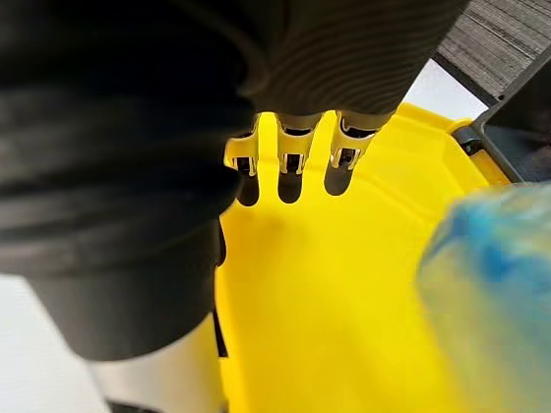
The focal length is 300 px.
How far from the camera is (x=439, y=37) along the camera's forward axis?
67 millimetres

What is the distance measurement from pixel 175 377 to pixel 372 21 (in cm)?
8.4

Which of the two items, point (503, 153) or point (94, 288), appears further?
point (503, 153)

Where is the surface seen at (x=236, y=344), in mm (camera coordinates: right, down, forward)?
(-21, 75, 158)

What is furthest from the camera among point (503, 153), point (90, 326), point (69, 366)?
point (503, 153)

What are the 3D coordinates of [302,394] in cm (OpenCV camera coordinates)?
(1.4, 9.9, 15.3)

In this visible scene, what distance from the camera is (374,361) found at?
0.174 metres

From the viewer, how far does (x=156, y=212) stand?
5.1 centimetres

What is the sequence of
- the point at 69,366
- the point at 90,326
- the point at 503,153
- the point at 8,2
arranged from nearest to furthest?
the point at 8,2 → the point at 90,326 → the point at 69,366 → the point at 503,153

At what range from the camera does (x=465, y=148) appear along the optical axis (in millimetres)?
349

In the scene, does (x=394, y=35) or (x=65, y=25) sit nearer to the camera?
(x=65, y=25)

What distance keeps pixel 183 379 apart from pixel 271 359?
0.342ft

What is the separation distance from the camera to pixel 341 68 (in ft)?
0.230

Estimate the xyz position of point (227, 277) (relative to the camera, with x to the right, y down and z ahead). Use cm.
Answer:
(-2.9, 4.3, 17.8)

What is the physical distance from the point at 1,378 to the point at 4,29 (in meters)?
0.164

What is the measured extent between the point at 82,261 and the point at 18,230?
11 millimetres

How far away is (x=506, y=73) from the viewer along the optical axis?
0.625m

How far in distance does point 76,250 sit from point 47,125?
20 millimetres

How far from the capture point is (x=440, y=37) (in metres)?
0.068

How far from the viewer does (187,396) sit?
0.222 feet

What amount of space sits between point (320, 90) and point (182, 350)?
0.231 feet

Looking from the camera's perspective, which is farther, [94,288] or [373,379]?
[373,379]

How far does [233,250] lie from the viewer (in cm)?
18.8
